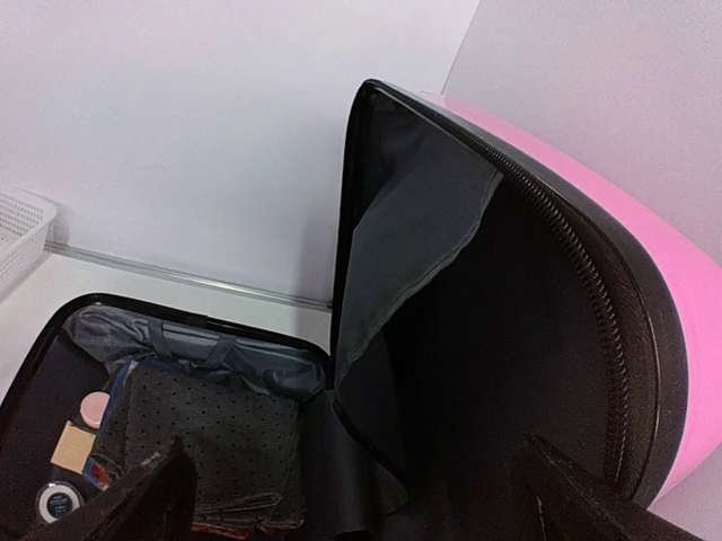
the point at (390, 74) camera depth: 22.7 inches.
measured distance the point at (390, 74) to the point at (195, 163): 14.5 inches.
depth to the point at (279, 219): 28.2 inches.
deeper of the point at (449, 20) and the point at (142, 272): The point at (142, 272).
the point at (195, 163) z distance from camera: 24.8 inches.
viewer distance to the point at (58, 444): 14.3 inches.
